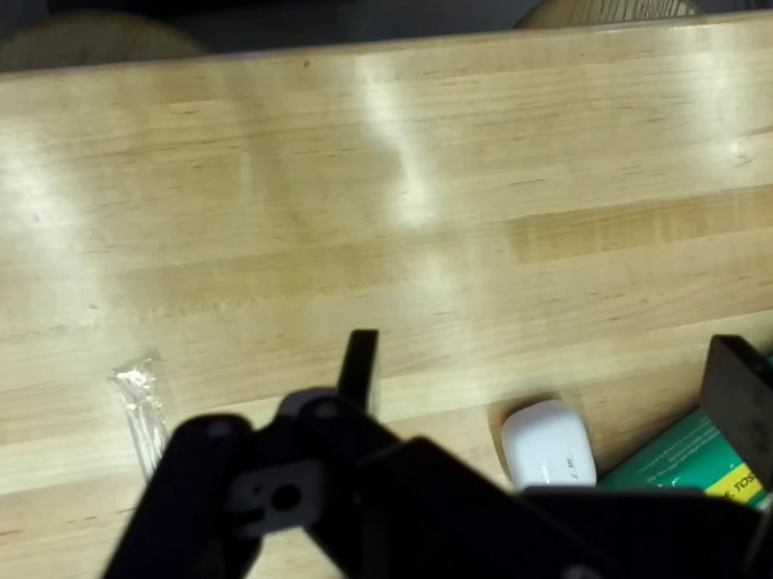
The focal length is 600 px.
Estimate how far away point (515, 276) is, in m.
0.340
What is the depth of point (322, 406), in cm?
11.4
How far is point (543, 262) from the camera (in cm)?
34.2
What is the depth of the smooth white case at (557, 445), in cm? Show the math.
True size ≈ 4.7 cm
Opposite edges: (505, 458), (587, 438)
Apparent size = √((587 − 505)² + (458 − 438)²) = 84 px
Depth = focal length × true size ÷ apparent size = 600 × 4.7 ÷ 84 = 33.6 cm
